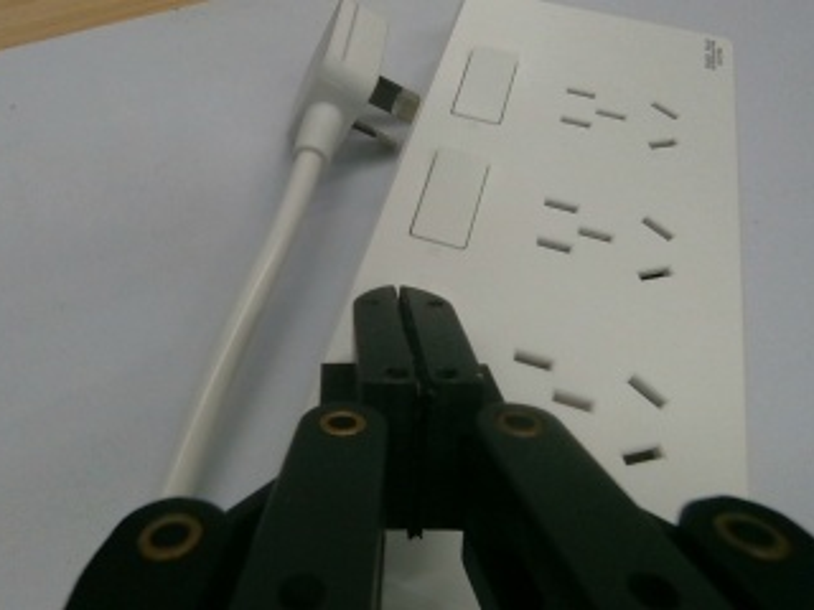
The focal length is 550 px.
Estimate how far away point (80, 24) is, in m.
0.246
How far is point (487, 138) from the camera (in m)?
0.148
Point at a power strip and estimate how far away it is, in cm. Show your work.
Pixel: (560, 219)
Edges: (365, 259), (738, 259)
Size in pixels = 738 - 365 = 373 px
Actual size ≈ 8.9 cm
Distance = focal length × actual size / size in pixels = 550 × 8.9 / 373 = 13.1 cm
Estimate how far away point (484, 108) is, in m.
0.154
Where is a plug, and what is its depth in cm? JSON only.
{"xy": [342, 87], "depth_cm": 15.1}
